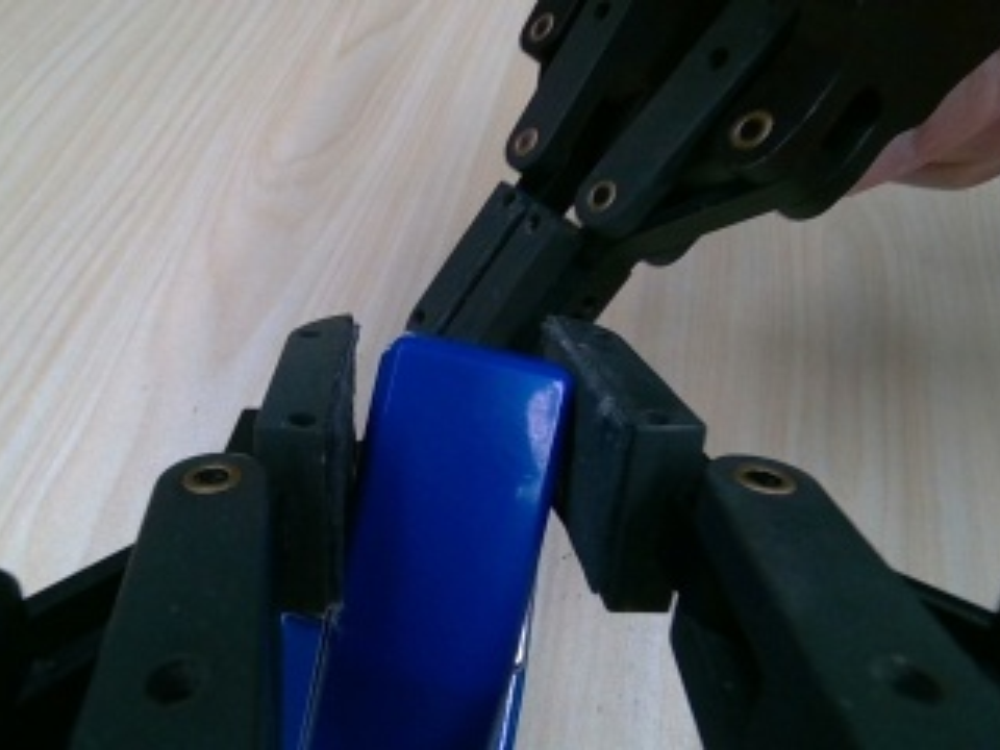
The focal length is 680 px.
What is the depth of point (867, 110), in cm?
8.8
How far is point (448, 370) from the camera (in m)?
0.083
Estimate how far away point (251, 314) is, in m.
0.213
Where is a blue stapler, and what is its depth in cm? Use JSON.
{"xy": [445, 529], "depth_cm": 8.0}
